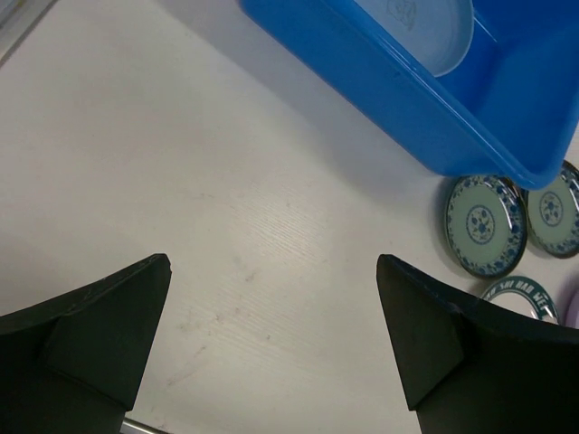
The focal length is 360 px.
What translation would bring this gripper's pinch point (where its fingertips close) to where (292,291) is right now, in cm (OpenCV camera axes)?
(0.6, 5.6, 22.0)

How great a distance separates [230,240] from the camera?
1.147 ft

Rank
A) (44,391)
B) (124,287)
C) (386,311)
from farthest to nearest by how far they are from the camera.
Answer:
(386,311)
(124,287)
(44,391)

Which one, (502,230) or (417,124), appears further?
(502,230)

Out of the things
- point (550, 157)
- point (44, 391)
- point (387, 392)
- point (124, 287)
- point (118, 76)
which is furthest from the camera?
point (387, 392)

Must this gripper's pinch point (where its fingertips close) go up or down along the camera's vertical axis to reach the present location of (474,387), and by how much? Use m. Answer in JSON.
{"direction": "down", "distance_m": 0.019}

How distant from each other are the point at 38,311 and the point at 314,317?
31.3 cm

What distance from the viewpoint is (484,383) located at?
0.071m

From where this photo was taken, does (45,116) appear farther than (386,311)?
Yes

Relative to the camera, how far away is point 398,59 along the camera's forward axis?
0.933 feet

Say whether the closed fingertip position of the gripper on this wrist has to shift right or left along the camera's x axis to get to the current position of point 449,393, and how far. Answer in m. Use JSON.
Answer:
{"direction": "right", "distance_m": 0.045}

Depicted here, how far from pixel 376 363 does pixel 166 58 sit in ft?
1.283

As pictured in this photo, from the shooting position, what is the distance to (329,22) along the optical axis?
0.292m

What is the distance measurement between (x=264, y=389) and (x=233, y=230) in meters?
0.161

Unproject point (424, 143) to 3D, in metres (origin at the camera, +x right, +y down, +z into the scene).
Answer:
(0.146, -0.087, 0.387)

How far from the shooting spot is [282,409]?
355 mm

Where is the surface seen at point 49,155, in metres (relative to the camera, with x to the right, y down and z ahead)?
(-0.208, -0.057, 0.299)

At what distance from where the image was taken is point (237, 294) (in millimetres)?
348

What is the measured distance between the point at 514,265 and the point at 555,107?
20.4cm

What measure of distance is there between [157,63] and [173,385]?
0.995ft

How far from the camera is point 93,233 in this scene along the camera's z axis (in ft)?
1.005

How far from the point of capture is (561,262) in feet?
1.746

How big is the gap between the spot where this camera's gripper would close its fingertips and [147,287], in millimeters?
52

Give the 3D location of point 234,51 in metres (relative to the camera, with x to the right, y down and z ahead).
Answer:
(-0.060, -0.180, 0.369)

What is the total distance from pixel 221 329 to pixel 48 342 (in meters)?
0.278

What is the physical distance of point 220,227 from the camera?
1.138 ft

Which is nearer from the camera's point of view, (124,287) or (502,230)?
(124,287)
